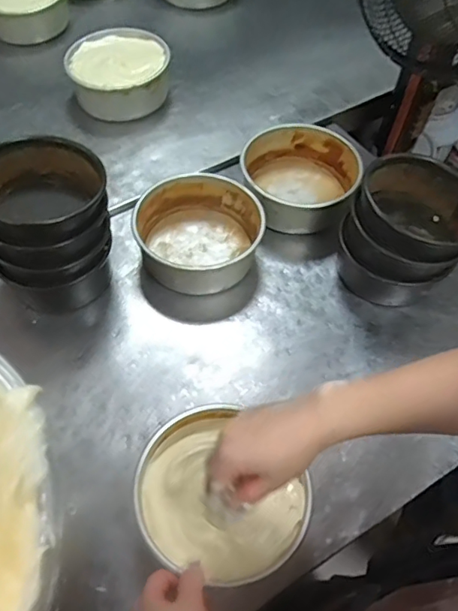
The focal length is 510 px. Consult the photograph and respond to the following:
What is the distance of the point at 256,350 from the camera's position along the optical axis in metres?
0.706

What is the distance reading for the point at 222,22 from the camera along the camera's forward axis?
114.1 cm

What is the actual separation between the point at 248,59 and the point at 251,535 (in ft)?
2.977

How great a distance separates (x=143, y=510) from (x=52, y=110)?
2.545ft

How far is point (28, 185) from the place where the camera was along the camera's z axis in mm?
682

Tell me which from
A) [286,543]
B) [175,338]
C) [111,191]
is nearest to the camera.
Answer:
[286,543]

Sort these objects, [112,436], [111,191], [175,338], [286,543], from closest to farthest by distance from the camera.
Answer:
[286,543] → [112,436] → [175,338] → [111,191]

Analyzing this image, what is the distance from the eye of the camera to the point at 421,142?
1.465m

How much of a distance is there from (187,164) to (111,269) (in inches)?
9.78

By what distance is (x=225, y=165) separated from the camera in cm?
89.8

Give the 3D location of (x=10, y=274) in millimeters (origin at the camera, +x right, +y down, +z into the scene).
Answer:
(-286, -41, 663)

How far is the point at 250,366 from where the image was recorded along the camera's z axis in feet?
2.269

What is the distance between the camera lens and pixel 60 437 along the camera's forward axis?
0.629 m

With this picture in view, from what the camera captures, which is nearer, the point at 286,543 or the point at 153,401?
the point at 286,543

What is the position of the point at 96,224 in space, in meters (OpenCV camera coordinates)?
(-0.175, -0.107, 0.677)

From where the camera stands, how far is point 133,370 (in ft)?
2.249

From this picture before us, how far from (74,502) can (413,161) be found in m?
0.629

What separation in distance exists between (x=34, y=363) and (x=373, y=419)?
0.527m

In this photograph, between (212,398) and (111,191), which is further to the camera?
(111,191)

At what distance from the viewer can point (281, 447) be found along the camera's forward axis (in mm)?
417

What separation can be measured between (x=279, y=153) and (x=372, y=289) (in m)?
0.297

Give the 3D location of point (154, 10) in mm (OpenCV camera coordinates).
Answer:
(-163, -633, 1140)

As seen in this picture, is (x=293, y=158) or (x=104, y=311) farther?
(x=293, y=158)
